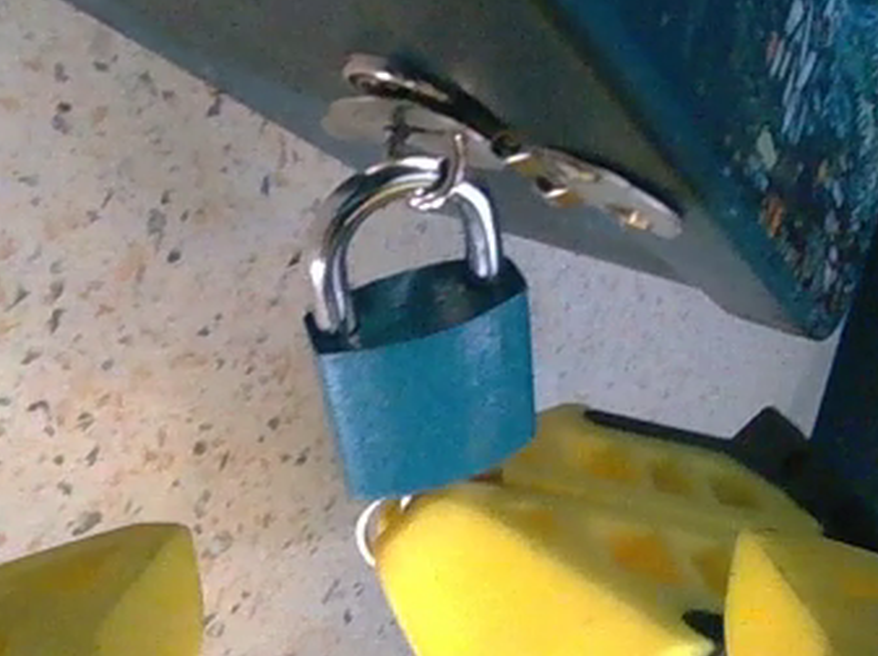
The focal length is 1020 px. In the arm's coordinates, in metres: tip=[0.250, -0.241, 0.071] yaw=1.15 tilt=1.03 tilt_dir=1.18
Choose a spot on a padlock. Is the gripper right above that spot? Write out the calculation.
Padlock: pixel (425, 370)
Spot straight below the gripper: (30, 375)
Error right in the picture ≈ 0.017 m
Error up in the picture ≈ 0.008 m
Picture right, in the arm's axes = (cos(yaw), sin(yaw)) = (cos(1.15), sin(1.15)) = (0.408, 0.913)
Picture up, in the arm's axes = (-sin(yaw), cos(yaw)) = (-0.913, 0.408)
Move = error right × picture right + error up × picture up = 0.017 × (0.408, 0.913) + 0.008 × (-0.913, 0.408) = (0.000, 0.019) m
Goal = tip + move = (0.250, -0.241) + (0.000, 0.019) = (0.250, -0.222) m
Distance to move = √(0.000² + 0.019²) = 0.019 m
Lined up (within 0.02 m)? 0.019 < 0.02, so yes
